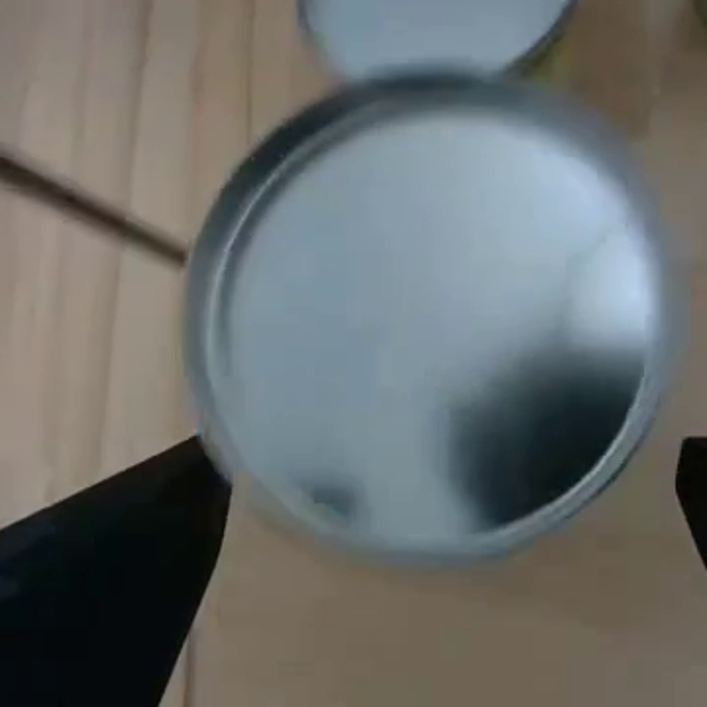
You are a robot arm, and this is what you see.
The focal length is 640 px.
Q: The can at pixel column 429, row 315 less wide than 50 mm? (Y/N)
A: N
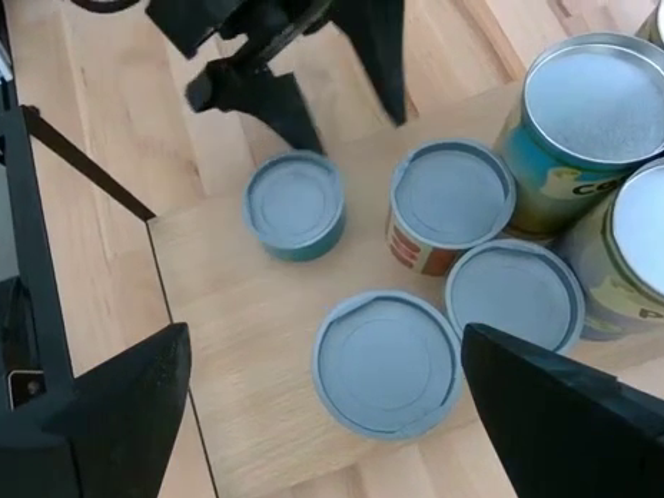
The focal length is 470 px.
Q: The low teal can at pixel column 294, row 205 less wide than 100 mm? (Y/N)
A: Y
